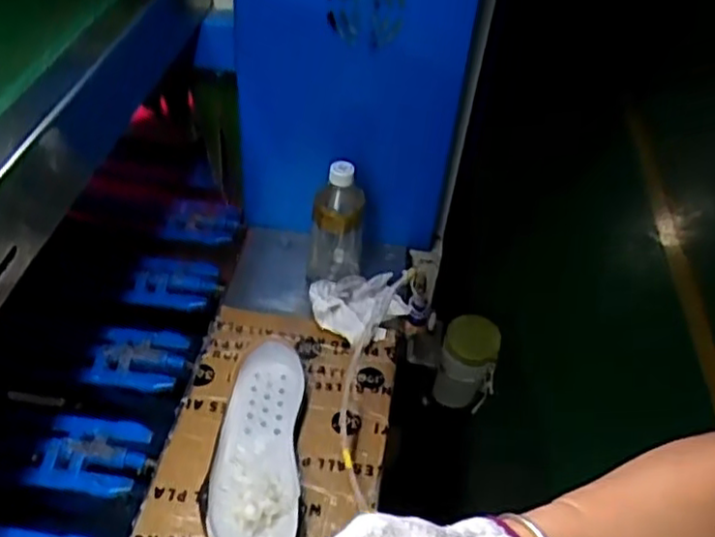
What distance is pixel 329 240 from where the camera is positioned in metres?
0.88

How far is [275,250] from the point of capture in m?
0.91

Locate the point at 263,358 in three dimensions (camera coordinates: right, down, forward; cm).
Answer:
(-10.6, 10.2, 77.1)

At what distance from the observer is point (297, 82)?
800 mm

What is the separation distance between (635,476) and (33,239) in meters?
0.74

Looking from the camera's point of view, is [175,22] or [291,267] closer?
[175,22]

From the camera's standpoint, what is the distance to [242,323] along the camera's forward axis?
831 mm

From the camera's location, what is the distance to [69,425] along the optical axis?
761 millimetres

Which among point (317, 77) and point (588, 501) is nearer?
point (588, 501)

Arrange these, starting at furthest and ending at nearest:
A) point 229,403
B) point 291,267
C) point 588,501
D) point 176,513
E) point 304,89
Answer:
point 291,267, point 304,89, point 229,403, point 176,513, point 588,501

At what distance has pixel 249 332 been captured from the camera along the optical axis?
0.82 m

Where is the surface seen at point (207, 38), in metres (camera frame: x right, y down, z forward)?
(-0.164, -0.252, 0.745)

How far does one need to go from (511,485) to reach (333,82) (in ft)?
5.11

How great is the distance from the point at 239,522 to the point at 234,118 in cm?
49.9

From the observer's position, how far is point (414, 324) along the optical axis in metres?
0.84

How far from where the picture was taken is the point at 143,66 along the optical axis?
2.841 ft

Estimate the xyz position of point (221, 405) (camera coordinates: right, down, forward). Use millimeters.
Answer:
(-152, 153, 759)

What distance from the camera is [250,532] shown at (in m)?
0.64

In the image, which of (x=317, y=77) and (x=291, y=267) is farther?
(x=291, y=267)

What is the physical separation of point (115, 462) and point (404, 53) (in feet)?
1.77

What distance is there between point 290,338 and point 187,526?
0.811 feet

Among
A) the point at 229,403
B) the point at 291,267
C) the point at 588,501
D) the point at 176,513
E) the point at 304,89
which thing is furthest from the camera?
the point at 291,267

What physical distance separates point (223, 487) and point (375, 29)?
489 millimetres
